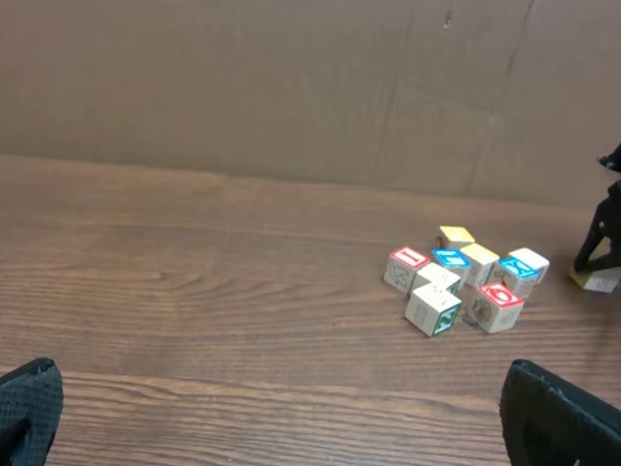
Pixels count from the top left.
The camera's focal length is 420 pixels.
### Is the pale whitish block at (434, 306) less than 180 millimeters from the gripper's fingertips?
nope

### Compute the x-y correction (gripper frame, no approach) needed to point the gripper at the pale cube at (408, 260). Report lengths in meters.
right by 0.127 and down by 0.128

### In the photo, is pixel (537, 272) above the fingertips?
yep

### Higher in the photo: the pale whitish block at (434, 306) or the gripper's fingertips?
the pale whitish block at (434, 306)

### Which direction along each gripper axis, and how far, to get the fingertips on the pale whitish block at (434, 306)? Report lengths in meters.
right by 0.131, down by 0.135 and forward by 0.217

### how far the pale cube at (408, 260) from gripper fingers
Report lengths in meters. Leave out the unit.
0.334

